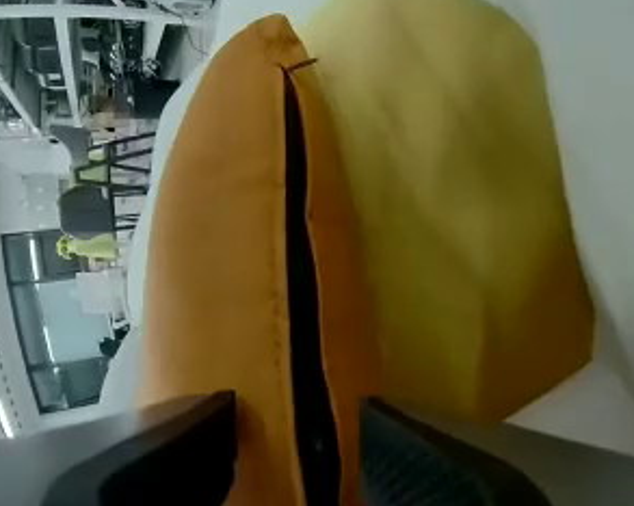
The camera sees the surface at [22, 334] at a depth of 4.5 m.
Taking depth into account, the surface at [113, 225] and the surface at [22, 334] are 4.5 m apart.
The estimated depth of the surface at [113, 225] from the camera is 2.3 m.
